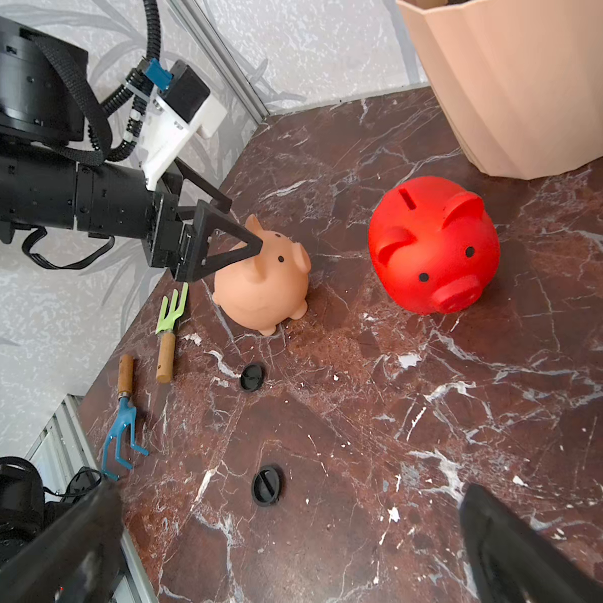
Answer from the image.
If a depth image from this camera shows near things brighter, would the peach piggy bank at x=263, y=285 appear darker than the red piggy bank at x=434, y=241?
A: yes B: no

A: yes

Suppose the image were accidentally flipped left-to-right. On which side of centre would the red piggy bank at x=434, y=241 then be, right or left?
A: left B: right

A: left

If a photographer sorted just the peach piggy bank at x=263, y=285 and the red piggy bank at x=434, y=241 into near and far layers, would the red piggy bank at x=434, y=241 go in the background or the foreground?
A: the background B: the foreground

B: the foreground

For an observer opposite the camera and looking at it, does the red piggy bank at x=434, y=241 appear to the left of the peach piggy bank at x=263, y=285?
A: yes B: no

A: yes

